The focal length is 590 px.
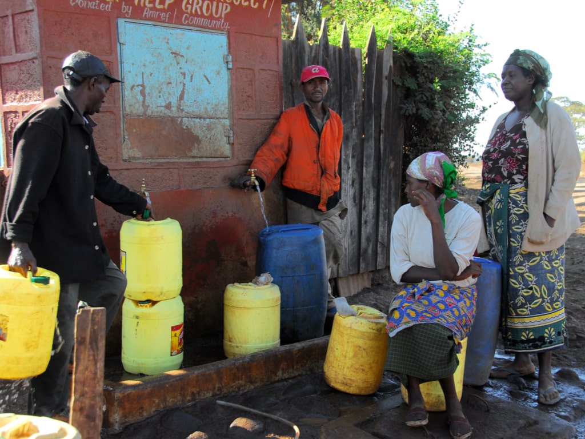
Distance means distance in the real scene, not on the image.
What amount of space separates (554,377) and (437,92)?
3331 millimetres

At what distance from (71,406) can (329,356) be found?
1982 millimetres

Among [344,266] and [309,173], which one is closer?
[309,173]

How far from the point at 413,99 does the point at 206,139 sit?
2791 millimetres

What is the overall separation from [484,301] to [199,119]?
2.50m

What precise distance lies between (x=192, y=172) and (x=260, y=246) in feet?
2.62

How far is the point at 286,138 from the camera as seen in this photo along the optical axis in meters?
4.84

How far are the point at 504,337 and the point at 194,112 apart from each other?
9.25 ft

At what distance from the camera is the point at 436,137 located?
22.0 feet

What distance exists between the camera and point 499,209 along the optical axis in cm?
405

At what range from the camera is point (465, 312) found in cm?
350

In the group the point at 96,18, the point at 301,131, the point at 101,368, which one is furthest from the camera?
the point at 301,131

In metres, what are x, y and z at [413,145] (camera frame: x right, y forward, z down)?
(1.37, 6.71, -0.84)

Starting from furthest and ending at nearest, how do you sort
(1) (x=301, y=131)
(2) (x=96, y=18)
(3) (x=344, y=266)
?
(3) (x=344, y=266), (1) (x=301, y=131), (2) (x=96, y=18)

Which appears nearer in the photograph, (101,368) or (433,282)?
(101,368)

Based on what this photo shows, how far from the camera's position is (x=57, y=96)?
3146 millimetres

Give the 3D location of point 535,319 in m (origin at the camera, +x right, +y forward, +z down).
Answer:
(1.63, 3.97, 0.67)

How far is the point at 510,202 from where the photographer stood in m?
4.00

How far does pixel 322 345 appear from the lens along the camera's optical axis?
4.34 meters

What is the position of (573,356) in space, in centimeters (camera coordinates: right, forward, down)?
(225, 473, 110)

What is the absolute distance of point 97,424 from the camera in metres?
2.30

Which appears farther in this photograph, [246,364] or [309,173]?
[309,173]

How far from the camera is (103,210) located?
4.25 m
